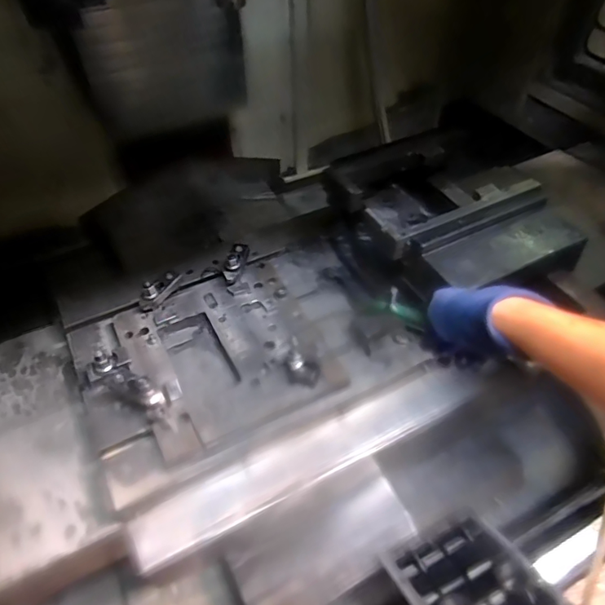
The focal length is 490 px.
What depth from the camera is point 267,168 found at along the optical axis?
6.089 ft

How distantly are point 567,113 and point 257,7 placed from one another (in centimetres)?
116.0

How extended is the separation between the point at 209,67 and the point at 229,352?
1.046m

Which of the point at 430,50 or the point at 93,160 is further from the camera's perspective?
the point at 430,50

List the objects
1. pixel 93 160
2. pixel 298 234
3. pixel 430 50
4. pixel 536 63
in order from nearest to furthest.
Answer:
1. pixel 298 234
2. pixel 93 160
3. pixel 536 63
4. pixel 430 50

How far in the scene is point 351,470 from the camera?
0.978 meters

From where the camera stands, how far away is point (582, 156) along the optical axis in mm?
1557

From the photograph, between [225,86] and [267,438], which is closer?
[267,438]

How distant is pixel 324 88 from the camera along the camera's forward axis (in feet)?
5.562

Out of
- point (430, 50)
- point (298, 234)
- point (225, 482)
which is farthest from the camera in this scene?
point (430, 50)

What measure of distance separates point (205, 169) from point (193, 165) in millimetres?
46

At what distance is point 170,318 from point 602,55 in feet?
5.235

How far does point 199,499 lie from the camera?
77.6 centimetres

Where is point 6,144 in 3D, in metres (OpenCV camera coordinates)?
(-0.830, -0.442, 1.381)

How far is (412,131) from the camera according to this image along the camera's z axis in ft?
6.257

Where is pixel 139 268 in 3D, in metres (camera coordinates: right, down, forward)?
(-0.536, -0.112, 1.624)

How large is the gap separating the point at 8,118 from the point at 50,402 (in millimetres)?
904

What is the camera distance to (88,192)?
1547 mm

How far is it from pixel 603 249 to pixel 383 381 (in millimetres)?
717

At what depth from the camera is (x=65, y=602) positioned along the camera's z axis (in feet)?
3.212

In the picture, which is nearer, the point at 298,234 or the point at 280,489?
the point at 280,489

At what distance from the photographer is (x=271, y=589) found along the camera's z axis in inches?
36.31

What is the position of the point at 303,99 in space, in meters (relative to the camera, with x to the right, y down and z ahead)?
(0.004, -0.705, 1.714)
